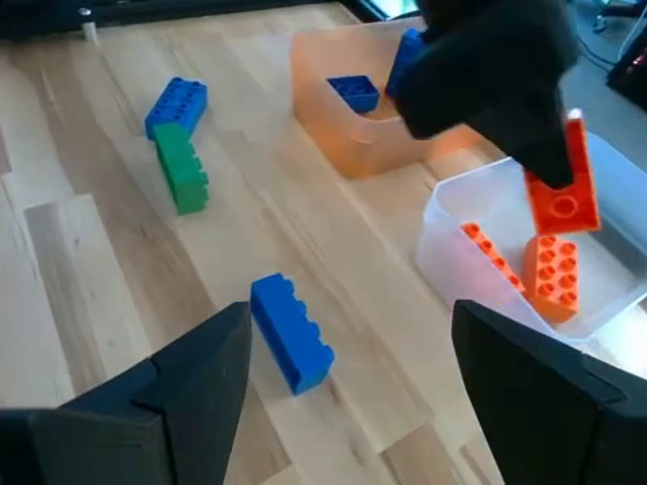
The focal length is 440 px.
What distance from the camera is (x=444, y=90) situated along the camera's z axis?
158mm

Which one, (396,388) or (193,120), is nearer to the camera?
(396,388)

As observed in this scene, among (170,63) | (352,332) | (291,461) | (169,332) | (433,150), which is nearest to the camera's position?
(291,461)

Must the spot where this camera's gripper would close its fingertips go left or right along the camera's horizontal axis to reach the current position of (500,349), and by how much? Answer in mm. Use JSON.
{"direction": "right", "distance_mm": 25}

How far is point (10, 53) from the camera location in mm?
387

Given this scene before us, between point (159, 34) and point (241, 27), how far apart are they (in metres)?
0.09

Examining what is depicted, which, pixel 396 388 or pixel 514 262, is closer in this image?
pixel 396 388

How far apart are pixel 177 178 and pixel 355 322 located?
0.510 ft

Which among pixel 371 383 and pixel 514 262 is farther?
pixel 514 262

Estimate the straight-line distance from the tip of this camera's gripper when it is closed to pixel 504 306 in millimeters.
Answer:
179

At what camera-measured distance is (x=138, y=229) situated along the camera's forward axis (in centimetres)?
30.1

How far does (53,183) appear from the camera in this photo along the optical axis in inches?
12.23

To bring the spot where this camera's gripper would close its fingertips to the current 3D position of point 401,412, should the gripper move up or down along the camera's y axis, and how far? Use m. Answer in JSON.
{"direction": "down", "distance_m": 0.082}

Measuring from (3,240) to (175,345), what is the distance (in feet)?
0.88

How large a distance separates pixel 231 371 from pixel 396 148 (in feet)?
0.98

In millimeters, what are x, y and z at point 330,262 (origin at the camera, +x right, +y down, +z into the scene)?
(5, 14, 315)

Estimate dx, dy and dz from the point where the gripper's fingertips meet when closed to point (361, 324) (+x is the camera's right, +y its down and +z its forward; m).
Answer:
(0.017, 0.035, 0.180)

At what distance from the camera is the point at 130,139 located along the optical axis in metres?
0.35

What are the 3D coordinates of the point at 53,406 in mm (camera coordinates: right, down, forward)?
(-142, 86, 225)

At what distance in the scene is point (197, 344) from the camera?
0.266 ft

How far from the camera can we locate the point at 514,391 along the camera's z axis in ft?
0.26

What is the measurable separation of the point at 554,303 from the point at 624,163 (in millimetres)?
131

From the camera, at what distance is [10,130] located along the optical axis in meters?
0.33

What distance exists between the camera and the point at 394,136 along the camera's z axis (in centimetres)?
34.5

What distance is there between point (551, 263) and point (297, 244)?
191 millimetres

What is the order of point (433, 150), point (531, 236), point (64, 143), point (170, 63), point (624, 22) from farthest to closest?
point (624, 22), point (170, 63), point (433, 150), point (531, 236), point (64, 143)

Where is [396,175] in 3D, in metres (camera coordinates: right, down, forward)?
(0.064, -0.058, 0.381)
